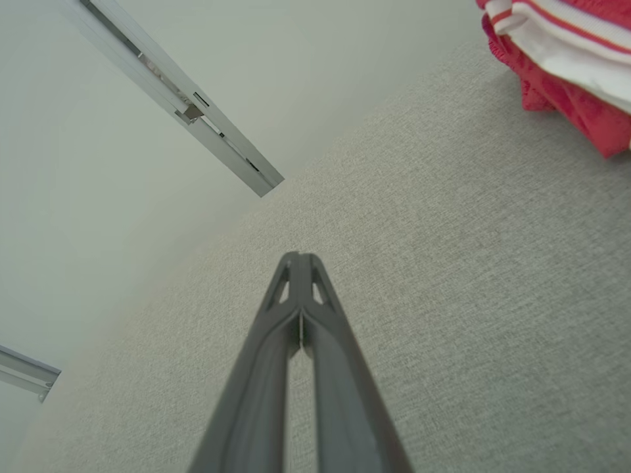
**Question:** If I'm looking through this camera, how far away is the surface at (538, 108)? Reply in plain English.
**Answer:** The surface at (538, 108) is at a depth of 20 cm.

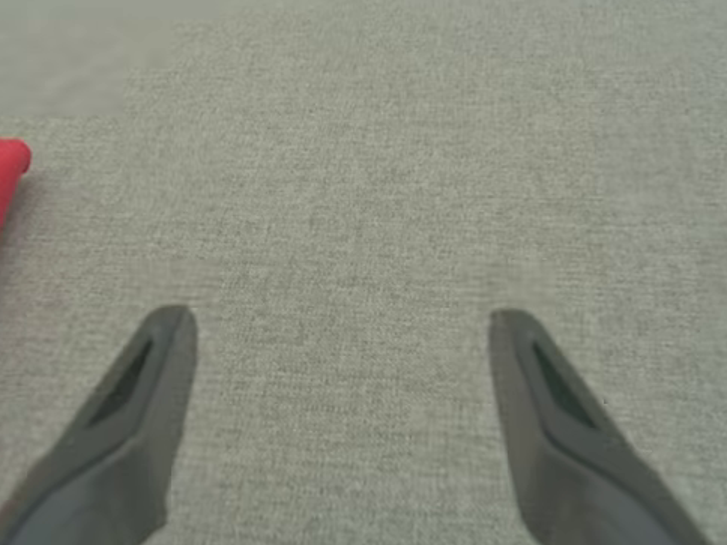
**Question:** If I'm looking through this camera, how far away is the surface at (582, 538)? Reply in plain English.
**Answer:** The surface at (582, 538) is at a depth of 8 cm.

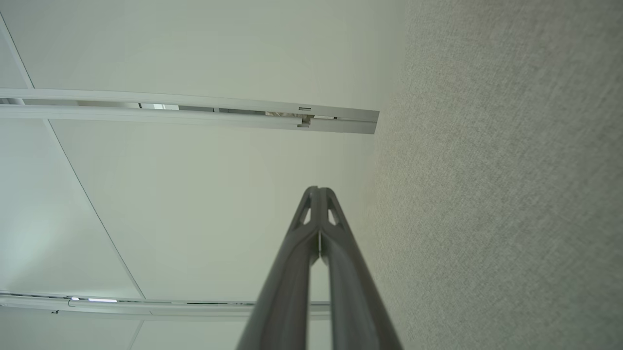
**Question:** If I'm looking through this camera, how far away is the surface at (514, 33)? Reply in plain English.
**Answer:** The surface at (514, 33) is at a depth of 15 cm.

